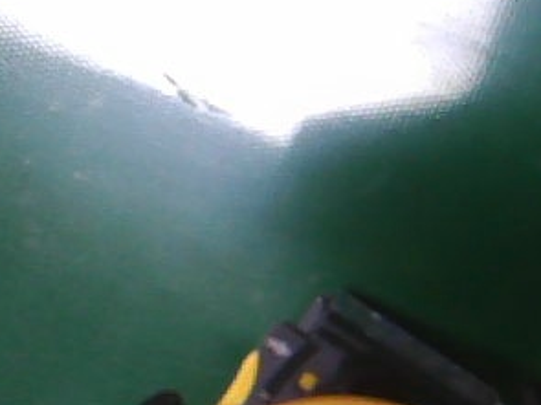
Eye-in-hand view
Estimate how far pixel (x=453, y=332) lies from pixel (x=209, y=319) in the physical scene. (in centimetres) Just the number. 4.1
What depth would a depth sensor at the camera report for pixel (x=433, y=6)? (in centimetres) Just the number. 14.7
camera to pixel (x=347, y=299) distance pls
(in centimetres) Just the number. 14.5
What is the true 3D distance from pixel (x=433, y=6) to pixel (x=68, y=398)? (in centimetres) Just the number. 9.1
